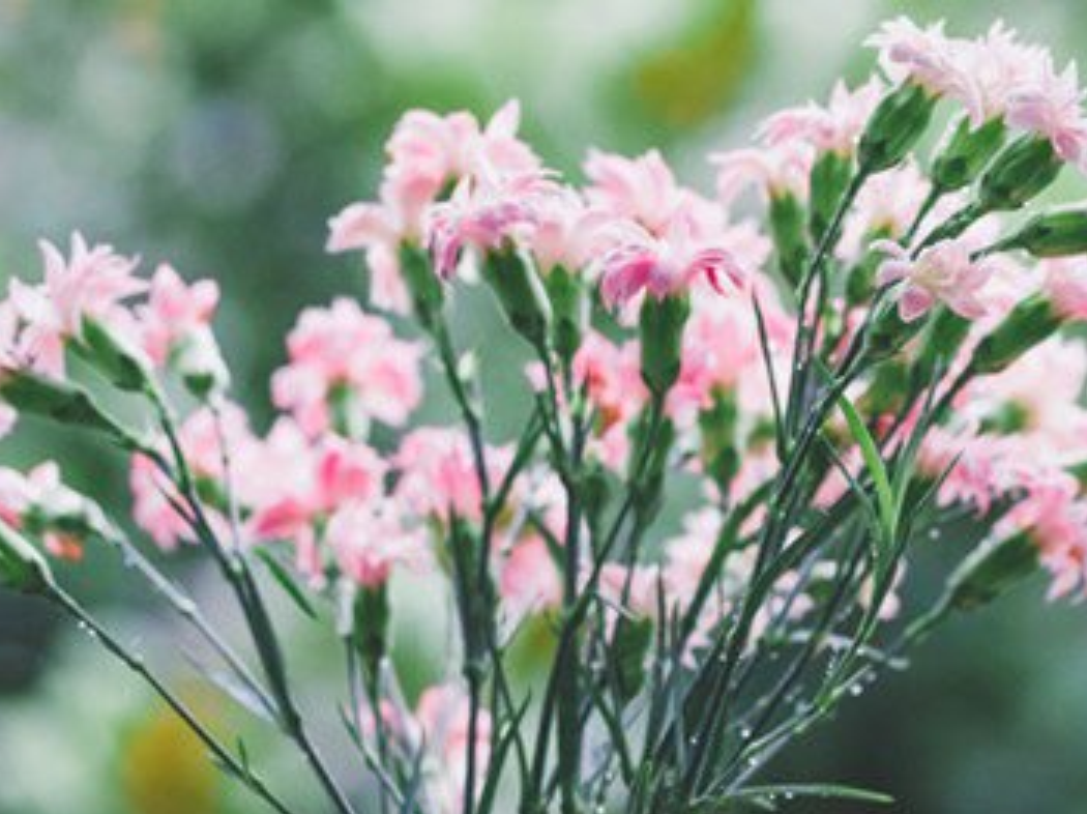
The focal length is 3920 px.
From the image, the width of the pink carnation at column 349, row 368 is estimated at 1.5in.
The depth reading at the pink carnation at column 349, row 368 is 39.0in.
